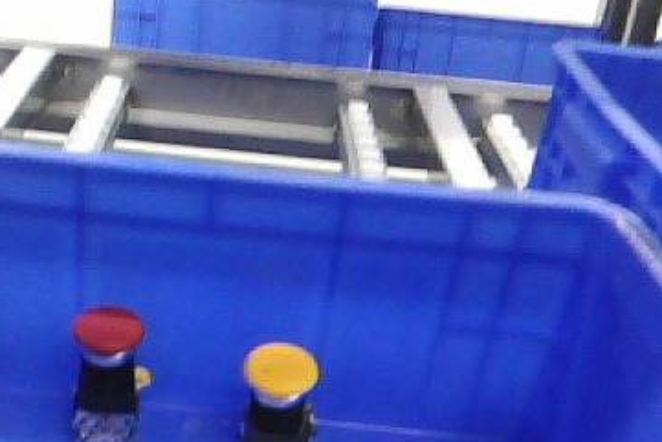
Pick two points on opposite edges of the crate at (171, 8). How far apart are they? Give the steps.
True size ≈ 36.5 cm
Opposite edges: (114, 2), (373, 27)
Apparent size = √((373 - 114)² + (27 - 2)²) = 260 px
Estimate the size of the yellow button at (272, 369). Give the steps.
True size ≈ 3.7 cm
Opposite edges: (244, 369), (318, 369)
Apparent size = 318 - 244 = 74 px
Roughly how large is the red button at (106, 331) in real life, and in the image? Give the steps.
True size ≈ 3.6 cm
Opposite edges: (74, 331), (143, 331)
Apparent size = 143 - 74 = 69 px
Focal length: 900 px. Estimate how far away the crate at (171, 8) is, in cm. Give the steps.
Distance from the camera = focal length · true size / apparent size = 900 · 36.5 / 260 = 126.3 cm
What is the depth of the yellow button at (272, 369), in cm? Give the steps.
Distance from the camera = focal length · true size / apparent size = 900 · 3.7 / 74 = 45.0 cm
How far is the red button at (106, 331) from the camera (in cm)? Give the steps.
Distance from the camera = focal length · true size / apparent size = 900 · 3.6 / 69 = 47.0 cm
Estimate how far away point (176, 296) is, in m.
0.488
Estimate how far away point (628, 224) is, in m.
0.433
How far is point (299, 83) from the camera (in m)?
1.104
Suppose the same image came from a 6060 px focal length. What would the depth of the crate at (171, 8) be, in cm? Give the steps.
Distance from the camera = focal length · true size / apparent size = 6060 · 36.5 / 260 = 850.7 cm
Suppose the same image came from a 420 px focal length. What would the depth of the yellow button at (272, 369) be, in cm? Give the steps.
Distance from the camera = focal length · true size / apparent size = 420 · 3.7 / 74 = 21.0 cm
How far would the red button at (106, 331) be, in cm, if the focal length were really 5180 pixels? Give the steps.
Distance from the camera = focal length · true size / apparent size = 5180 · 3.6 / 69 = 270.3 cm
